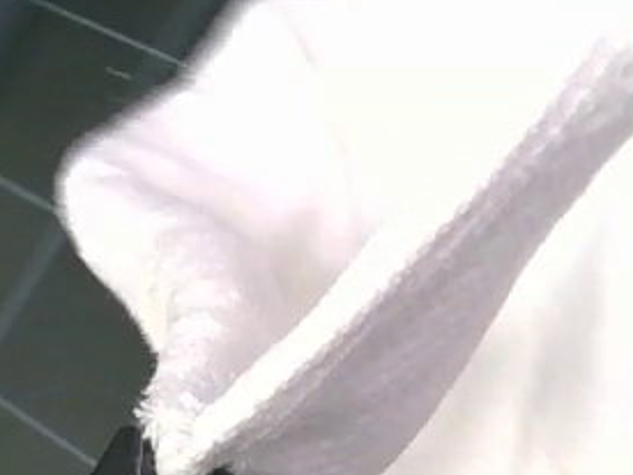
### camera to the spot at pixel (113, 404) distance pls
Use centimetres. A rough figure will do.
About 47 centimetres

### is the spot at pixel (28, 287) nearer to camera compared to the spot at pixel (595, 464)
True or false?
False

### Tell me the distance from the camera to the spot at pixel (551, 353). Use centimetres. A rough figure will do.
About 40 centimetres

